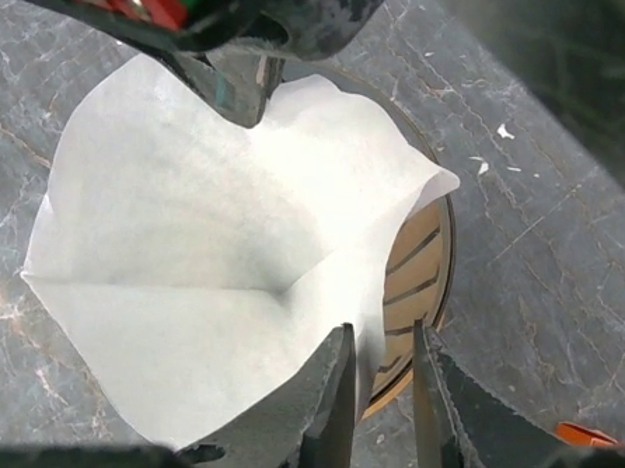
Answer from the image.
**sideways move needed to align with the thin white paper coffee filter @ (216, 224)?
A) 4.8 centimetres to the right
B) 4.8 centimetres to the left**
B

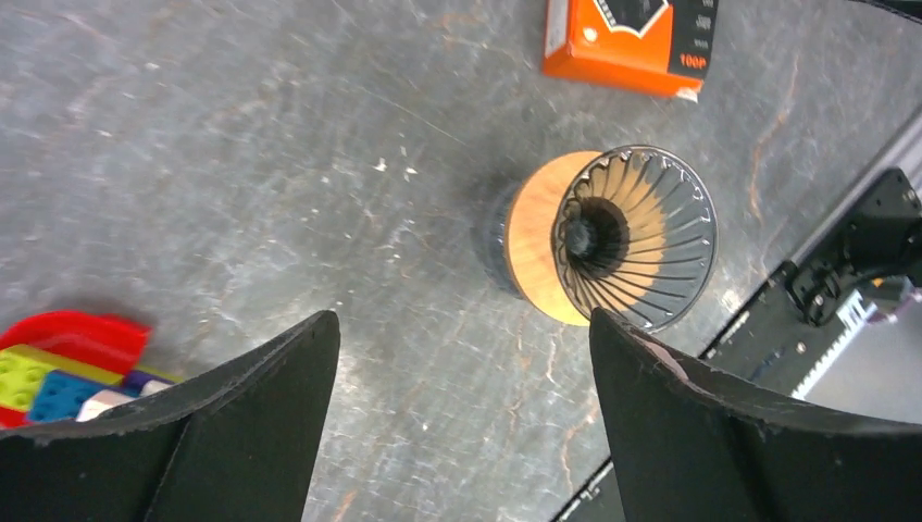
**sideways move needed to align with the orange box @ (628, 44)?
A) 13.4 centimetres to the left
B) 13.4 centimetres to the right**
B

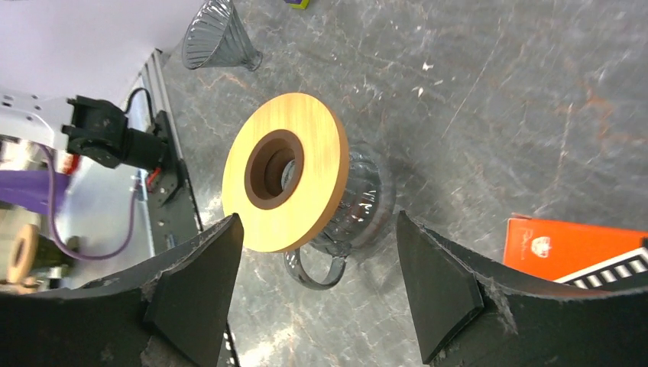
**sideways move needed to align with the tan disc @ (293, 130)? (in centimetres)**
1.9 centimetres to the left

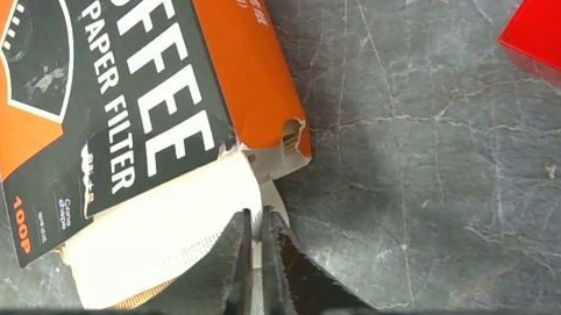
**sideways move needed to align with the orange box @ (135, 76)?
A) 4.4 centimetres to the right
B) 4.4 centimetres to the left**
B

